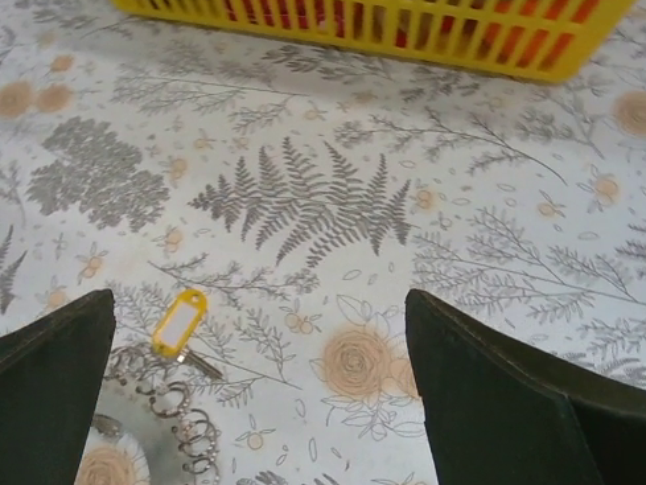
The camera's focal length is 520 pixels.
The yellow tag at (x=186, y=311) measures 23mm across.
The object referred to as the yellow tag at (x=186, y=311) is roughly 48mm long.
